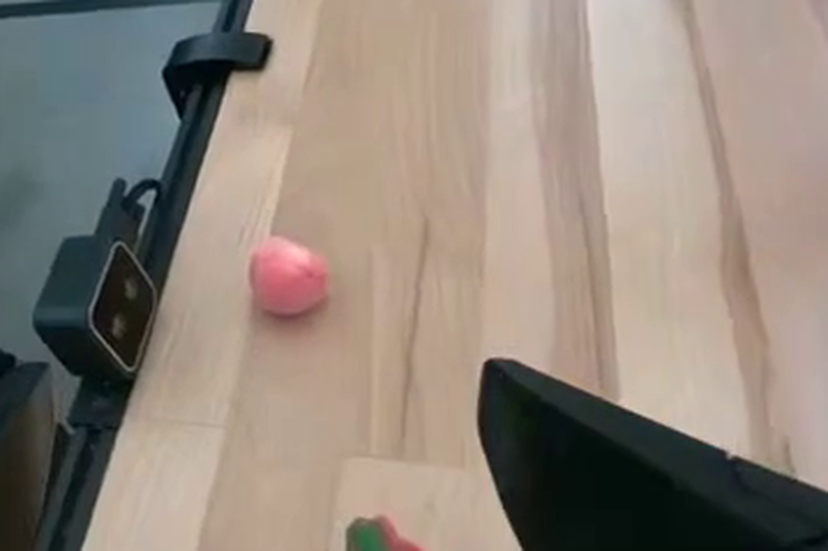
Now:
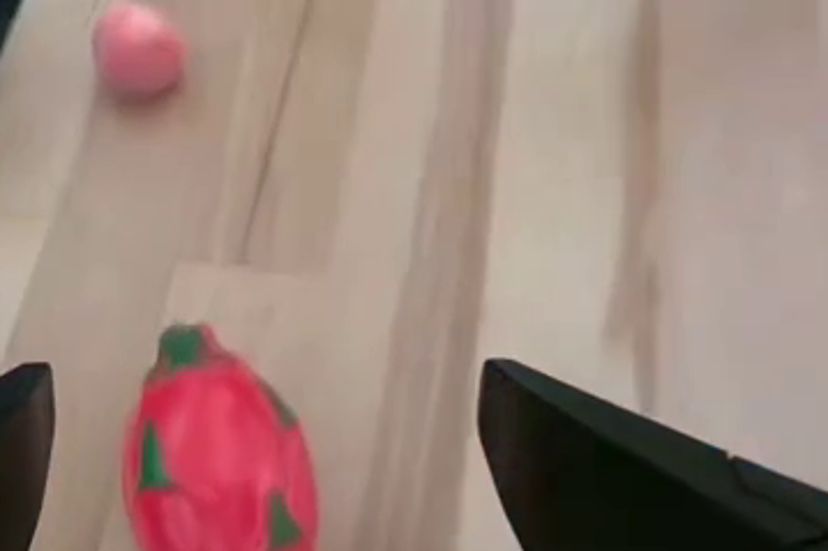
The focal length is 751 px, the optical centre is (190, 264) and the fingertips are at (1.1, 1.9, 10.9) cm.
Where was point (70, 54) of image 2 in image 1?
[225, 279]
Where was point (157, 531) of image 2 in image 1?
out of view
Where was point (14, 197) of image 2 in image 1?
[191, 406]
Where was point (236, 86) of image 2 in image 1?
[373, 301]
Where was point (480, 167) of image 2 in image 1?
[602, 359]
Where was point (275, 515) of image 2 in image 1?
out of view
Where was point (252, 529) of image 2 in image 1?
out of view
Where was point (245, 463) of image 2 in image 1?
out of view
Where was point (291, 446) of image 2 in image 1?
out of view
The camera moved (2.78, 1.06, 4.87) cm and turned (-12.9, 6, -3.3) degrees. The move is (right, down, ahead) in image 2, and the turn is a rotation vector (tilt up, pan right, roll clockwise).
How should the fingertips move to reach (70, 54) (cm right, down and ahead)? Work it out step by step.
Match in image 1: (225, 279)
Lens distortion: small
Without the rotation = (225, 279) rotated by (12.9, -6, 3.3) degrees = (150, 107)
Parallax in x = 150 - 70 = 80 px
Pixels from centre = 150 - 190 = -40 px
Depth = (focal length × move right - pixels from centre × move ahead) / parallax = (751 × 2.78 - (-40) × 4.87) / 80 = (2087.78 - (-194.8)) / 80 = 2282.58 / 80 = 28.5 cm
Right of the camera = (x - centre x) × depth / focal length = (70 - 190) × 28.5 / 751 = -4.6 cm
Down from the camera = (y - centre y) × depth / focal length = (54 - 264) × 28.5 / 751 = -8.0 cm
Offset = (right, down, depth) - fingertips = (-4.6, -8.0, 28.5) - (1.1, 1.9, 10.9) = (-5.7, -9.9, 17.6) cm
Between the fingers? no
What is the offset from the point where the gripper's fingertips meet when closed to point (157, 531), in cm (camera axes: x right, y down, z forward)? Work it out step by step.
Match in image 1: out of view, so can't triangulate
Depth by eye ≈ 17.0 cm
Right of the camera = (x - centre x) × depth / focal length = (157 - 190) × 17.0 / 751 = -0.7 cm
Down from the camera = (y - centre y) × depth / focal length = (531 - 264) × 17.0 / 751 = 6.0 cm
Offset = (right, down, depth) - fingertips = (-0.7, 6.0, 17.0) - (1.1, 1.9, 10.9) = (-1.8, 4.1, 6.1) cm
Between the fingers? no
